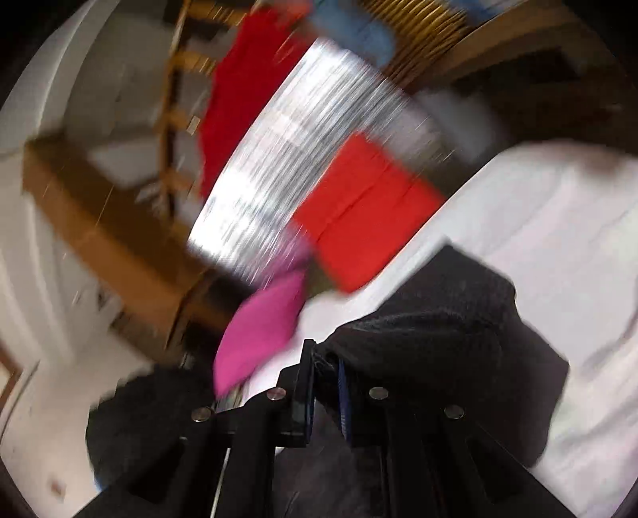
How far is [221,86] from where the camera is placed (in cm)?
61.2

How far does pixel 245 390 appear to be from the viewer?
2.335 ft

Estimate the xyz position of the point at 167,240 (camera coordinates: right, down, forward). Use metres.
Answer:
(-0.748, -0.195, 1.002)

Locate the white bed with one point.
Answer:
(558,223)

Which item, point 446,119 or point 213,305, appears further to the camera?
point 213,305

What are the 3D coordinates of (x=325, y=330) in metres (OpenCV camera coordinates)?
(0.008, 0.125, 0.614)

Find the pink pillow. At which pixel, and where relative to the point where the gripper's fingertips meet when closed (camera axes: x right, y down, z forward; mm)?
(259,335), offset (-172, 111, 510)

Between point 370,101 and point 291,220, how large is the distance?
506 millimetres

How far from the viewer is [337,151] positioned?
719mm

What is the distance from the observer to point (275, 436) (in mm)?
62

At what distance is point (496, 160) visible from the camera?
1.380 ft

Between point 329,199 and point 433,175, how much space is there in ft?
1.206

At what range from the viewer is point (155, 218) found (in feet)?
3.358

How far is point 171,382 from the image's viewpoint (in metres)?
0.721

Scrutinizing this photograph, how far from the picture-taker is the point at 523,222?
277mm

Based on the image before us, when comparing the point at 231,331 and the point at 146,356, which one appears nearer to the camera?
the point at 231,331

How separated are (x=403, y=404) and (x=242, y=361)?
2.116 feet

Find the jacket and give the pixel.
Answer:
(459, 339)

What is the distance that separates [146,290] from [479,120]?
147.2cm
